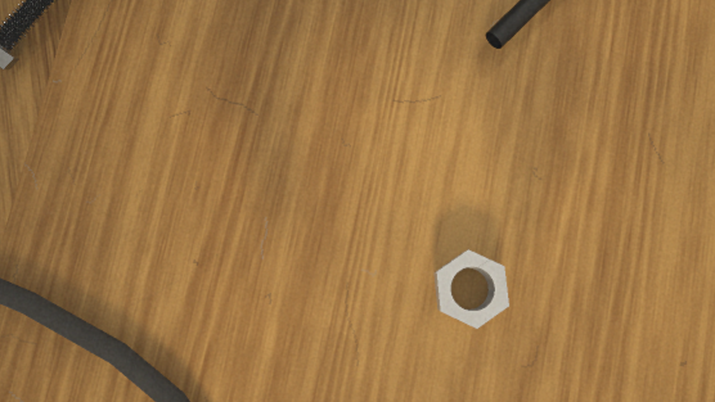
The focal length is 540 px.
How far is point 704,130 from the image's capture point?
0.165 metres

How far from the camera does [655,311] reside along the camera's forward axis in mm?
158

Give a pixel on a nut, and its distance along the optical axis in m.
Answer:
(493, 296), 0.153 m

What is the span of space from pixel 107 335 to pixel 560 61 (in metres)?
0.163

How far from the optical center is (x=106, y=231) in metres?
0.172

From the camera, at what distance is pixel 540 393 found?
6.17 inches

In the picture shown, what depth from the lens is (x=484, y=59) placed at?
173 millimetres

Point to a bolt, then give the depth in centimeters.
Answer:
[18, 22], 17.5 centimeters

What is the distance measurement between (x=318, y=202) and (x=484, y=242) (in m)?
0.053

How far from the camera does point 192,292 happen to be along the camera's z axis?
0.167 meters

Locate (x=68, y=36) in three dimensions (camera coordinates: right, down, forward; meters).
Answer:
(-0.097, -0.055, 0.183)

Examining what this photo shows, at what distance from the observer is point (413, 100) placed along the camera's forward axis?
172mm

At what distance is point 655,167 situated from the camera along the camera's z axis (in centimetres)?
16.5

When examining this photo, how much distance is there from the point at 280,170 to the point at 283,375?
0.063 meters

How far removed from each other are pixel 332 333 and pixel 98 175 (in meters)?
0.090

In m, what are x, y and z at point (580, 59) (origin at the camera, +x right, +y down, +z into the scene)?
(0.071, -0.045, 0.171)
